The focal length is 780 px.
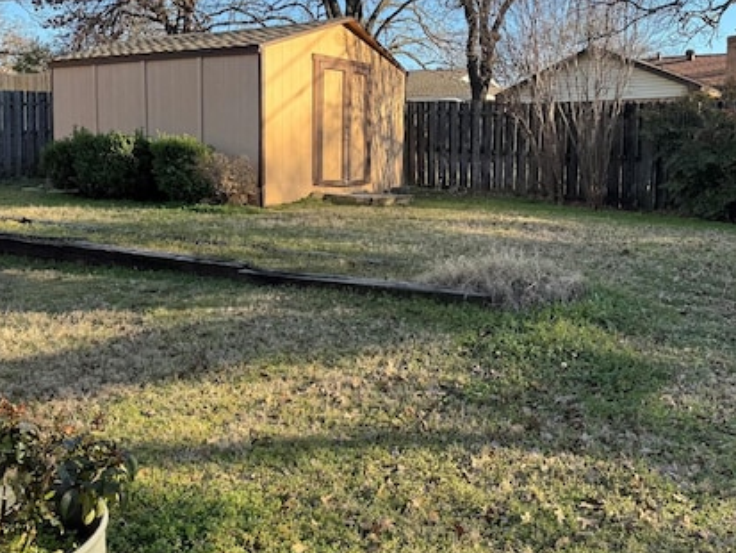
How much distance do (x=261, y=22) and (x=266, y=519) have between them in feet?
72.1

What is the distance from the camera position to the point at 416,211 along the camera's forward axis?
1167 centimetres

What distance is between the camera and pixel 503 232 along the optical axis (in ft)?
29.7

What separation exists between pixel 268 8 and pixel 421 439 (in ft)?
70.2

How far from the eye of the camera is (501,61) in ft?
44.2

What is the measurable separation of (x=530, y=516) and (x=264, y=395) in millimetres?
1562

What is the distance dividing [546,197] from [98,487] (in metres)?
12.4

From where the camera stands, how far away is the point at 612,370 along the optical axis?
13.8 ft

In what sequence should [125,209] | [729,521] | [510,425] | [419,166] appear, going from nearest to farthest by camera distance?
[729,521] < [510,425] < [125,209] < [419,166]

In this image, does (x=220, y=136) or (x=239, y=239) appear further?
(x=220, y=136)

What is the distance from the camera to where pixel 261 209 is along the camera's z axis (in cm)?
1133

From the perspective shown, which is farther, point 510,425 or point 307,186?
point 307,186

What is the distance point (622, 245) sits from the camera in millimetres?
8259

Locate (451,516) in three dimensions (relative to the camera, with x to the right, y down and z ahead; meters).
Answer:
(0.30, 0.84, 2.75)

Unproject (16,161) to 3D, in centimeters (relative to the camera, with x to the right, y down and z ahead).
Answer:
(-691, -228, 1547)

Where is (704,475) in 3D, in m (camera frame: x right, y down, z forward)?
(1.33, 0.79, 3.07)

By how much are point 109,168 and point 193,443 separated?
944 cm

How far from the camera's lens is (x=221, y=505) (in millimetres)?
2789

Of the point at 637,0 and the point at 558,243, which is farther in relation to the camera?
the point at 558,243

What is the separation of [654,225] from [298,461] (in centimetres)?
847

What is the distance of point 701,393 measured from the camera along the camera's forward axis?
3.90 metres

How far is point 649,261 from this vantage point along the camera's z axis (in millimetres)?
7300

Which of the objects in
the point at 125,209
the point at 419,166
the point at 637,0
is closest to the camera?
the point at 637,0
